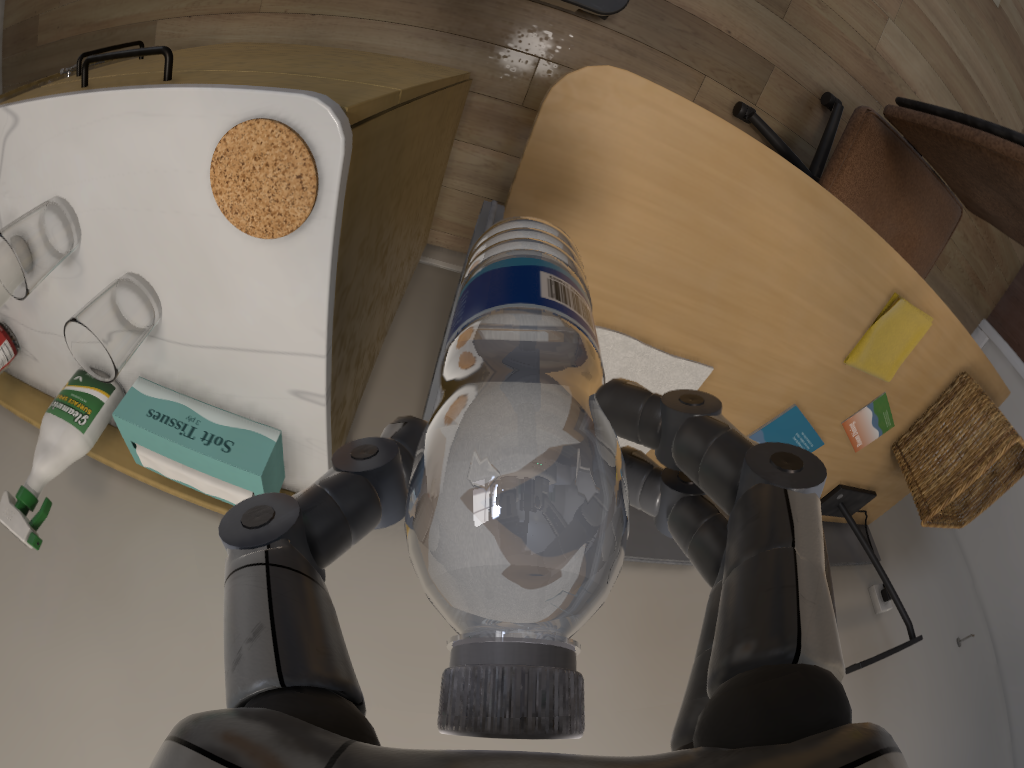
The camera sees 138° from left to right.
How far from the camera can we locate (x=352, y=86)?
12.69 inches

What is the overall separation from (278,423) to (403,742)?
0.43m

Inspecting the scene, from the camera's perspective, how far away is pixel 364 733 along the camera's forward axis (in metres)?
0.04

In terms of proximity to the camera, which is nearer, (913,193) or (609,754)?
(609,754)

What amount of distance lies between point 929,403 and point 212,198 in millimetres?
1156

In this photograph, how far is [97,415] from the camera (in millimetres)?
375

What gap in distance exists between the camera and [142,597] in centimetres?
37.2

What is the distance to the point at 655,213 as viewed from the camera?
0.39 metres

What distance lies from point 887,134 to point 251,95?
3.236 feet

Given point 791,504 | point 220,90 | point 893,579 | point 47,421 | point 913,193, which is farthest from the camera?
point 893,579

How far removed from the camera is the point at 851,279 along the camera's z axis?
41.8cm

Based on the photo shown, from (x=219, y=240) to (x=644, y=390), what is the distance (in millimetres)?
365

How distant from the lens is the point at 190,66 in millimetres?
329

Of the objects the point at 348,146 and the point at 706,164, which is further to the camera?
the point at 706,164

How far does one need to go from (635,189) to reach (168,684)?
0.80 metres

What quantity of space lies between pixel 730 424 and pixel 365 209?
16.48 inches

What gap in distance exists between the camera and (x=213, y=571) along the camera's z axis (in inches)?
17.65

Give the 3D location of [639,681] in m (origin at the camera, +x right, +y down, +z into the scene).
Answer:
(0.198, 0.462, 0.527)

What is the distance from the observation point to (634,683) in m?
0.52

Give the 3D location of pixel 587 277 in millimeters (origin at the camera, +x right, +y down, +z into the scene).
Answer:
(83, -117, 451)

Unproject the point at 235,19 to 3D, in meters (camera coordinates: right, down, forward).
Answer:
(-0.763, -1.006, 0.679)

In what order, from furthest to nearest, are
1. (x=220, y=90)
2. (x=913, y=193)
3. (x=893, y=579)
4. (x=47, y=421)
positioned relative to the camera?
(x=893, y=579) > (x=913, y=193) > (x=47, y=421) > (x=220, y=90)

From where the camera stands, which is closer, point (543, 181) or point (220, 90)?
point (220, 90)
